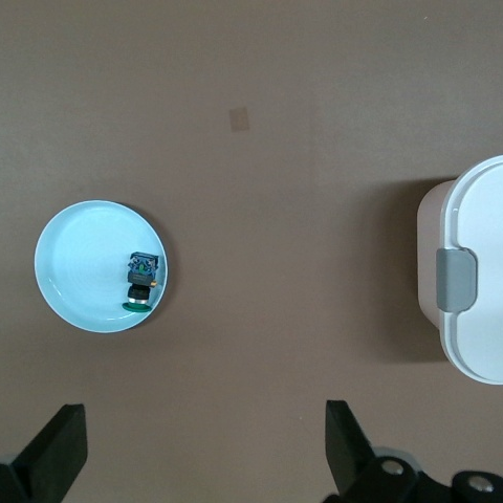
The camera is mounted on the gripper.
Question: From the fingertips, how far forward (along the gripper axis) is the lid at 501,280?
Answer: ~238mm

Question: Test item: indicate whether the lid at 501,280 is located left or right of the gripper.
Answer: Right

Question: In the hand cam, gripper up or down to aim squarely at the lid at 501,280?
Answer: Up

